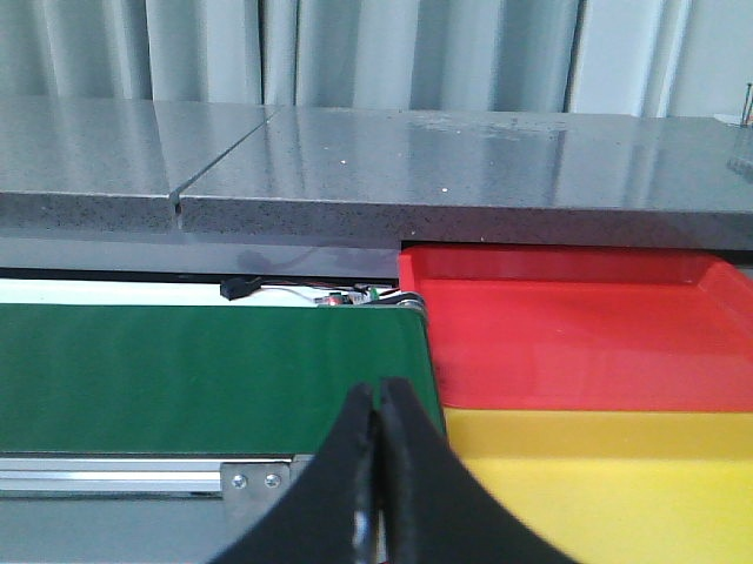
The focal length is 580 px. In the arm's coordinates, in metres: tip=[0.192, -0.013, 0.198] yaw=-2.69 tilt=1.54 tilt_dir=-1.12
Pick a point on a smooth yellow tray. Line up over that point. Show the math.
Smooth yellow tray: at (628, 488)
Going straight down, the gripper lands: below the picture
Offset right in the picture ~ 0.152 m
Offset up in the picture ~ 0.182 m
Picture right, in the arm's axes = (cos(yaw), sin(yaw)) = (cos(-2.69), sin(-2.69)) = (-0.900, -0.436)
Picture up, in the arm's axes = (-sin(yaw), cos(yaw)) = (0.436, -0.900)
Move = offset right * picture right + offset up * picture up = 0.152 * (-0.900, -0.436) + 0.182 * (0.436, -0.900) = (-0.057, -0.230) m
New position = tip + move = (0.192, -0.013) + (-0.057, -0.230) = (0.135, -0.243) m
Distance to move = sqrt((-0.057)**2 + (-0.230)**2) = 0.237 m
Lined up before moving (within 0.02 m)? 0.237 >= 0.02, so no
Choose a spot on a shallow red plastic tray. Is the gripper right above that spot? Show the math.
Shallow red plastic tray: at (539, 328)
Going straight down, the gripper lands: below the picture
Offset right in the picture ~ 0.145 m
Offset up in the picture ~ 0.367 m
Picture right, in the arm's axes = (cos(yaw), sin(yaw)) = (cos(-2.69), sin(-2.69)) = (-0.900, -0.436)
Picture up, in the arm's axes = (-sin(yaw), cos(yaw)) = (0.436, -0.900)
Move = offset right * picture right + offset up * picture up = 0.145 * (-0.900, -0.436) + 0.367 * (0.436, -0.900) = (0.030, -0.394) m
New position = tip + move = (0.192, -0.013) + (0.030, -0.394) = (0.222, -0.407) m
Distance to move = sqrt(0.030**2 + (-0.394)**2) = 0.395 m
Lined up (within 0.02 m)? 0.395 >= 0.02, so no
